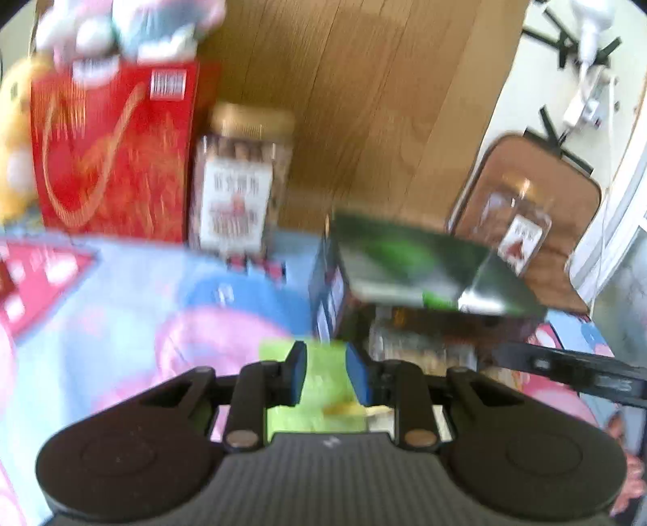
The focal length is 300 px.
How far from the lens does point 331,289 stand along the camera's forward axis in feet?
0.700

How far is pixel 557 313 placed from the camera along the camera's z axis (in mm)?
402

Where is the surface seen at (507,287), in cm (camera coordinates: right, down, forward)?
(17.3, 1.0, 25.9)

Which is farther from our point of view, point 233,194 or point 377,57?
point 377,57

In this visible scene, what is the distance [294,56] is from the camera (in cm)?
29.3

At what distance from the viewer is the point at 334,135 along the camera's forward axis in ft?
1.206

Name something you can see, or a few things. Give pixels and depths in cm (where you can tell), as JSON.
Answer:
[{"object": "cartoon-printed cloth", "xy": [134, 299], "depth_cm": 21.7}, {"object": "nut jar", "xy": [239, 178], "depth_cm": 25.1}, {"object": "green packet", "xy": [319, 404]}, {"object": "red gift box", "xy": [108, 158], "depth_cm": 21.4}]

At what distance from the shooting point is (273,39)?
0.900 ft

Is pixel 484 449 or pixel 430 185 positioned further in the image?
pixel 430 185

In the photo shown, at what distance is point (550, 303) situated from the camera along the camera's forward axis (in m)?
0.413

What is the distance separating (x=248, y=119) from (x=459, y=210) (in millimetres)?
360

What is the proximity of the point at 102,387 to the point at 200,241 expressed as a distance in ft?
0.570

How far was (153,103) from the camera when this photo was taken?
196 millimetres

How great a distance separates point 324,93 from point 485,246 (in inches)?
10.70

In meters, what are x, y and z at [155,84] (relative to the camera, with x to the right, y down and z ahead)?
(-0.149, -0.165, 0.185)

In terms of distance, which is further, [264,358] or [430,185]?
[430,185]

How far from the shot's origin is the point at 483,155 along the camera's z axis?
0.389 m

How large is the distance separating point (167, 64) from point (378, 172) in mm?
310
